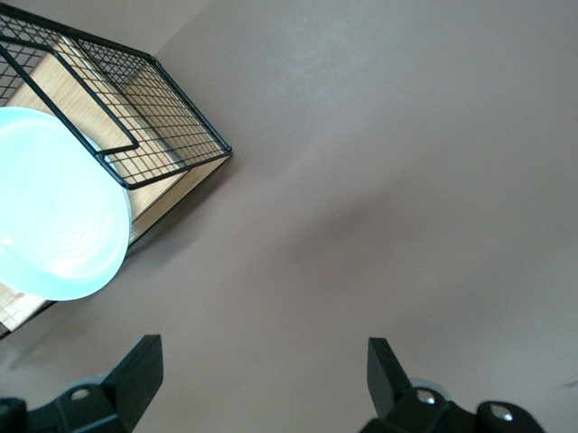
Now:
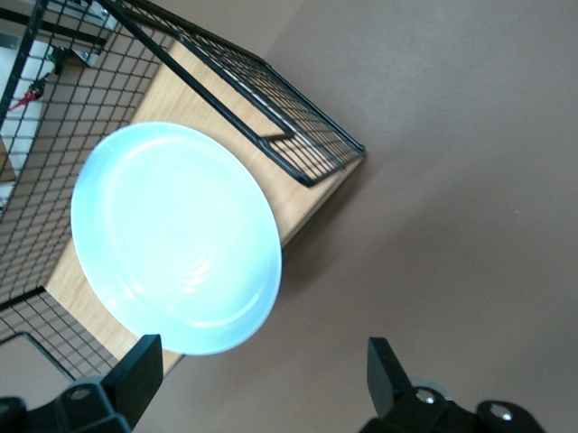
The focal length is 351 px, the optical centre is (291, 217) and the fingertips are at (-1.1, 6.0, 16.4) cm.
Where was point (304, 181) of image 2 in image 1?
[126, 186]
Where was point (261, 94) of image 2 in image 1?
[127, 102]
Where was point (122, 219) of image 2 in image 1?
out of view
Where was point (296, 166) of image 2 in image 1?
[124, 173]
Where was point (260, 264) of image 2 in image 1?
[114, 235]
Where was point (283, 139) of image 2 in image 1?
[126, 150]
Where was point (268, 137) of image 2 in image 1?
[108, 150]
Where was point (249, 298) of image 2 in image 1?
[106, 258]
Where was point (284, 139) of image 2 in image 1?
[128, 150]
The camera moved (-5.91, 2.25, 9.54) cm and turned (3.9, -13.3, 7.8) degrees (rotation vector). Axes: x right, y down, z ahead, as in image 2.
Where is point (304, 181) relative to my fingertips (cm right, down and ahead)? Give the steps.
In image 1: (126, 186)
Lens distortion: small
Without the rotation = (126, 186) rotated by (-3.9, 13.3, -7.8) degrees = (216, 227)
Shift in x = 216 - 304 = -88 px
Pixels from centre = 216 - 291 = -75 px
Depth = (focal length * move right - pixels from centre * move ahead) / shift = (351 * (-5.91) - (-75) * 9.54) / (-88) = (-2074.41 - (-715.5)) / (-88) = -1358.91 / (-88) = 15.4 cm
Right of the camera = (x - centre x) * depth / focal length = (304 - 291) * 15.4 / 351 = 0.6 cm
Down from the camera = (y - centre y) * depth / focal length = (181 - 217) * 15.4 / 351 = -1.6 cm
From the fingertips = (right, down, depth) - fingertips = (0.6, -1.6, 15.4) - (-1.1, 6.0, 16.4) = (1.7, -7.6, -1.0) cm
Between the fingers? no
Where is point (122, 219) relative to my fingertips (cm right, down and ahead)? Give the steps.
In image 1: out of view, so can't triangulate
Depth ≈ 28.7 cm
Right of the camera = (x - centre x) * depth / focal length = (122 - 291) * 28.7 / 351 = -13.8 cm
Down from the camera = (y - centre y) * depth / focal length = (219 - 217) * 28.7 / 351 = 0.2 cm
From the fingertips = (right, down, depth) - fingertips = (-13.8, 0.2, 28.7) - (-1.1, 6.0, 16.4) = (-12.7, -5.8, 12.3) cm
Between the fingers? no
